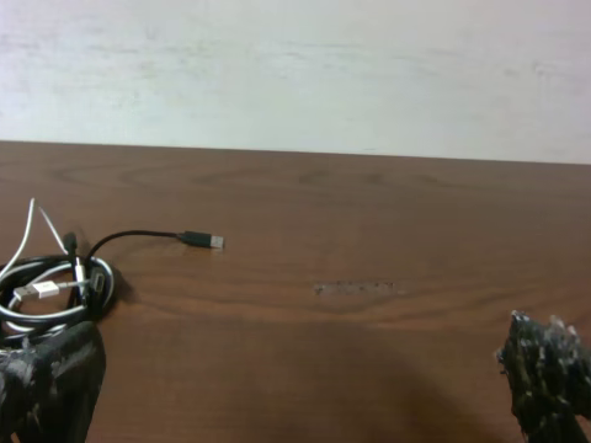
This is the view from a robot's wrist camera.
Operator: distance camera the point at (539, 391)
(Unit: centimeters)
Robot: 8.2 cm.
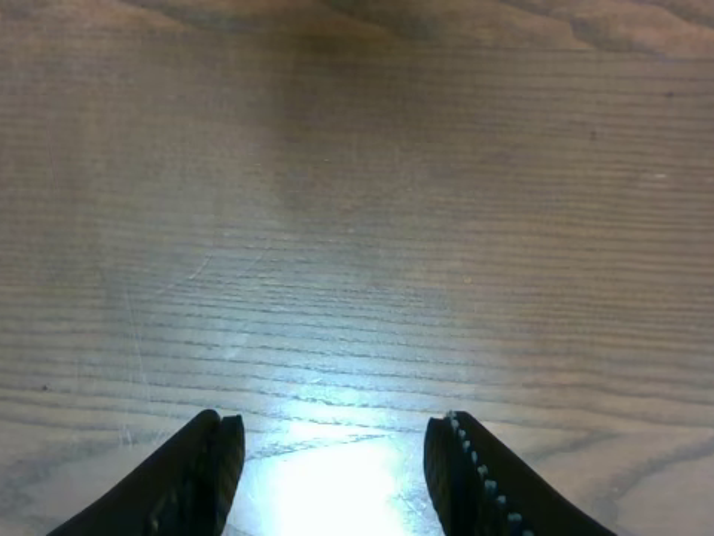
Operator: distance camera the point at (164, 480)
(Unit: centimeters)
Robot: 6.5 cm.
